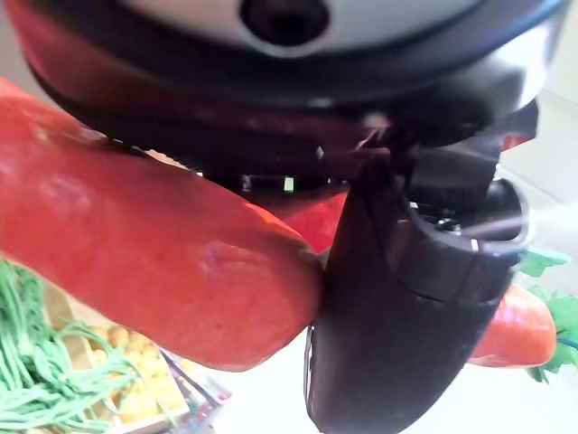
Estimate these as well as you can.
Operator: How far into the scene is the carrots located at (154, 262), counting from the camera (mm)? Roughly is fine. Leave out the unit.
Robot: 64
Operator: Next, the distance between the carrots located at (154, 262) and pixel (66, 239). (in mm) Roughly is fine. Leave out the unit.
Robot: 20
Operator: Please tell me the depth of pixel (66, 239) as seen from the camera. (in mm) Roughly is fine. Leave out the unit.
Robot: 61
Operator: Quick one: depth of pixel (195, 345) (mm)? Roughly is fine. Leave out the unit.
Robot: 68
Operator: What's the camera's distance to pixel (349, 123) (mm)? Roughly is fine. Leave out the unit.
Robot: 51
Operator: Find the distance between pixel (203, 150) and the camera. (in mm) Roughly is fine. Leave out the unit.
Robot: 62
